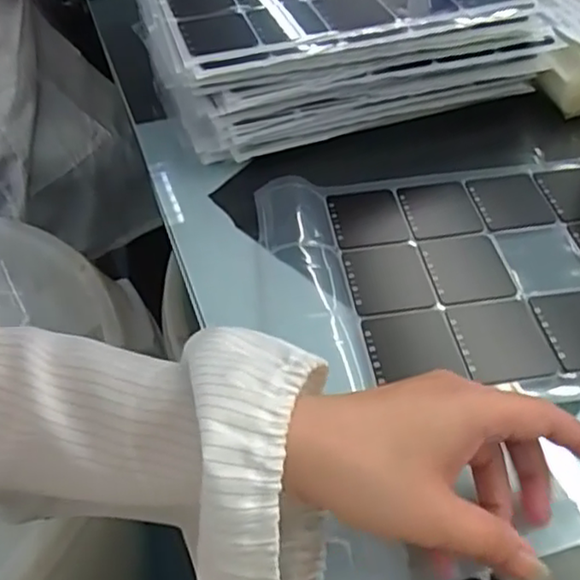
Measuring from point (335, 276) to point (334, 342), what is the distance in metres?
0.06

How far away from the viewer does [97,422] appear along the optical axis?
0.982ft

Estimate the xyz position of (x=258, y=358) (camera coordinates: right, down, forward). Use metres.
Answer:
(-0.013, 0.029, 0.289)

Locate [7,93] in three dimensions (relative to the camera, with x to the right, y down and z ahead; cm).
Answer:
(-37.6, -26.2, 86.6)

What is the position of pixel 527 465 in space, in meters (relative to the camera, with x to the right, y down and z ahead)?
(0.111, 0.081, 0.315)

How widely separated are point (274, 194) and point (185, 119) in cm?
8.5

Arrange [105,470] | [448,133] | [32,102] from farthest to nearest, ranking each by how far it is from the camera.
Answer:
1. [32,102]
2. [448,133]
3. [105,470]

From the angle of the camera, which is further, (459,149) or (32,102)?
(32,102)

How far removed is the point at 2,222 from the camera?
77.1 centimetres

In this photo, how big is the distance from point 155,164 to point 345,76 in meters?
0.17

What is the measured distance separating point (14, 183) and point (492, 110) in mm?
645

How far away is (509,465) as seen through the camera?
324 mm

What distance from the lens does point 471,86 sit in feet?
1.71

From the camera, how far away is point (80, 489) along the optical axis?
1.060 ft

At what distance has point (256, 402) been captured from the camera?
0.877 ft

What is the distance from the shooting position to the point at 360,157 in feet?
1.80

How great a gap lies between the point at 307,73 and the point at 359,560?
12.38 inches

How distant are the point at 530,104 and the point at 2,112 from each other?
2.201 ft

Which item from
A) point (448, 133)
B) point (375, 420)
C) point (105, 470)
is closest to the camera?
point (375, 420)

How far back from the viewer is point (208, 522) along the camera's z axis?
0.833 feet

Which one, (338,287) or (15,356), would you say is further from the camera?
(338,287)

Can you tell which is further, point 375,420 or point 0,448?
point 0,448

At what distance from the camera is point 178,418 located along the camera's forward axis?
0.29 meters
